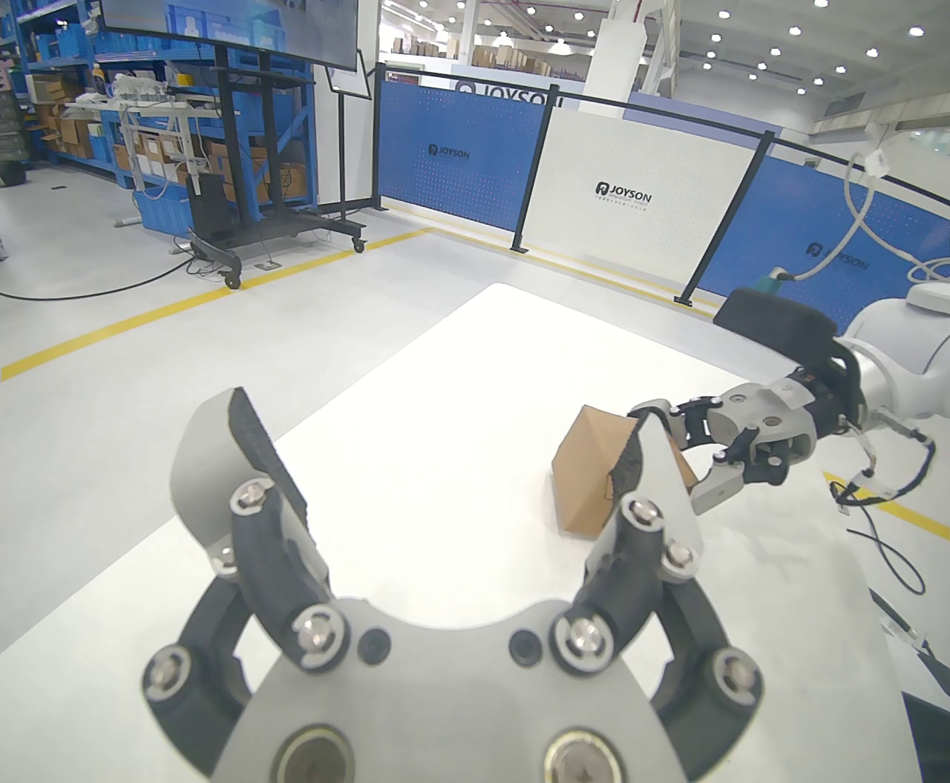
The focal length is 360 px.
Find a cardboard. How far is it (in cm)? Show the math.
Position in the image: (588, 452)
Endpoints: (569, 532), (602, 411)
Apparent size = √((602 − 569)² + (532 − 411)²) = 125 px
True size ≈ 10.9 cm
Distance = focal length × true size ÷ apparent size = 360 × 10.9 ÷ 125 = 31.4 cm
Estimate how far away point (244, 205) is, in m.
2.04
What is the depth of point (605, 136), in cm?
244.7
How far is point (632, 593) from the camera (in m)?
0.07
